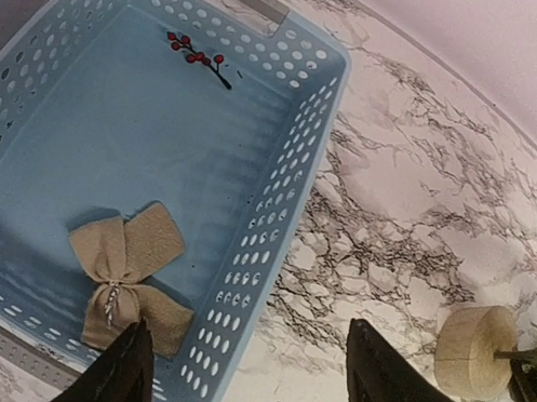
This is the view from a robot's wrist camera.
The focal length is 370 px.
> The tan wooden stump: which way does the light blue basket located at column 89, row 122 have to move to get there, right or left?
Right.
> Does the gripper undershoot the tan wooden stump with its fingertips when it advances 0.05 metres in its pointing direction? Reply YES or NO.
YES.
> Picture-wise, does getting the tan wooden stump to the light blue basket located at column 89, row 122 require moving it down or up?
Up.
